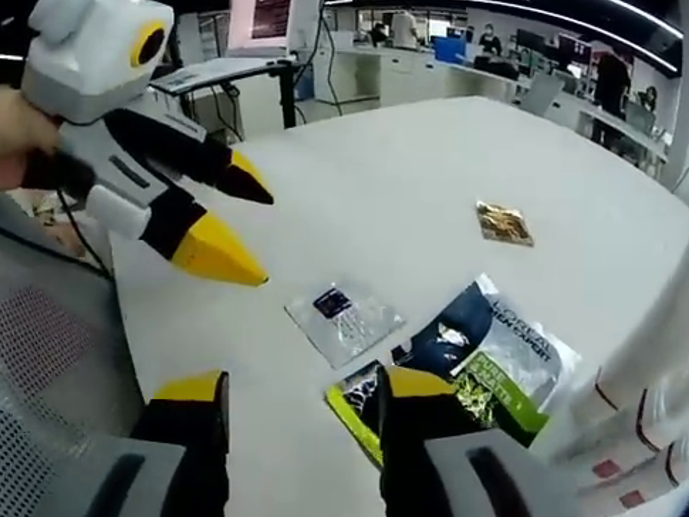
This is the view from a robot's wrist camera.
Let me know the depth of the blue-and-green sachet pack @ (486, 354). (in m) 0.182
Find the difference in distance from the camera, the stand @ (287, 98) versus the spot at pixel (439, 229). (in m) 0.421
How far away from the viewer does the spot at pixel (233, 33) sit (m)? 0.606
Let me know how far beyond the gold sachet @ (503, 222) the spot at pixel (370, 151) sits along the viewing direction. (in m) 0.137
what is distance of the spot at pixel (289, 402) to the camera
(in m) 0.163
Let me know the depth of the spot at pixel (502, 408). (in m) 0.152
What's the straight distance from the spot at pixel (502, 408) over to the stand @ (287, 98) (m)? 0.807
